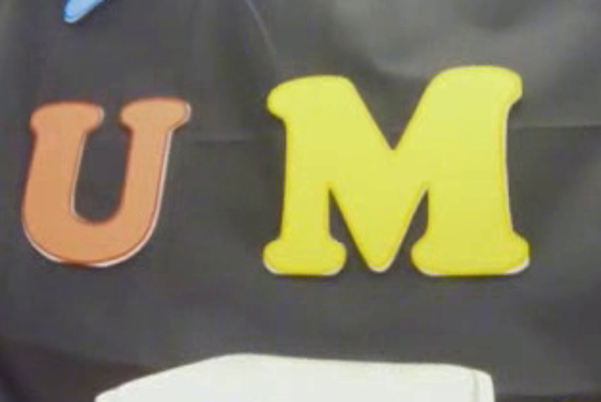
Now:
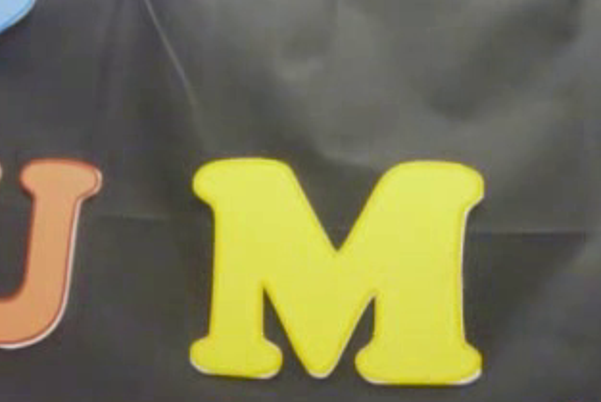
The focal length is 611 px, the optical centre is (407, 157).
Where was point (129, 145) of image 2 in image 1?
[214, 79]
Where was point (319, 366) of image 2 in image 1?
[379, 260]
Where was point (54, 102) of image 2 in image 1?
[149, 52]
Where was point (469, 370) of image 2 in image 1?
[518, 259]
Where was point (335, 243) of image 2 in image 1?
[391, 143]
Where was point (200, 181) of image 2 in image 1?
[273, 100]
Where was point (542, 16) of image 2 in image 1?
out of view
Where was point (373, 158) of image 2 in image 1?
[423, 68]
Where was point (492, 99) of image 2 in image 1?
[528, 13]
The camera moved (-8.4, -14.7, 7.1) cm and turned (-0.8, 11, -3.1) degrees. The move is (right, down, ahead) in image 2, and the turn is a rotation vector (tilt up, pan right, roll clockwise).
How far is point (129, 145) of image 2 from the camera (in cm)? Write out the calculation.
Same point in image 1: (214, 79)
Lens distortion: too large to triangulate
Depth by eye ≈ 73.6 cm
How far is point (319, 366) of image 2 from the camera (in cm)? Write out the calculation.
Same point in image 1: (379, 260)
Lens distortion: too large to triangulate
Depth by eye ≈ 67.7 cm
